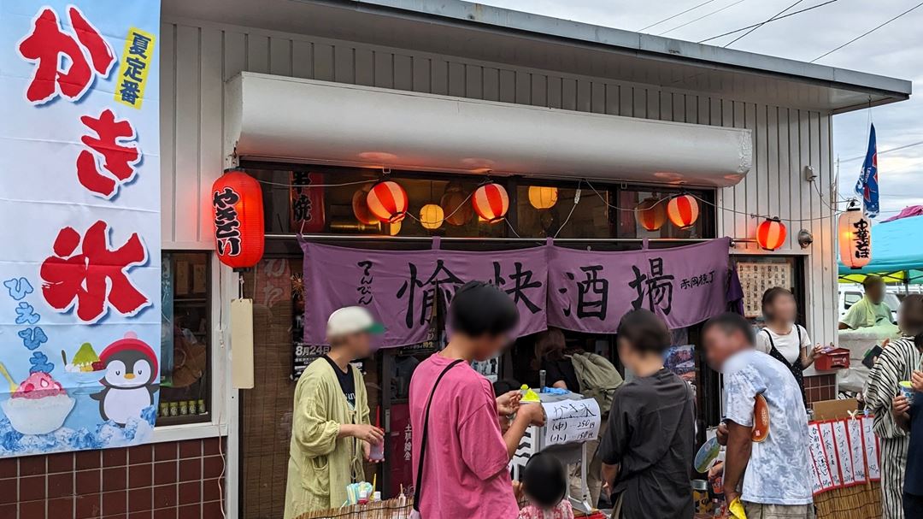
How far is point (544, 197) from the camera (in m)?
8.188
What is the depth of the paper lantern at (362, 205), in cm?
709.8
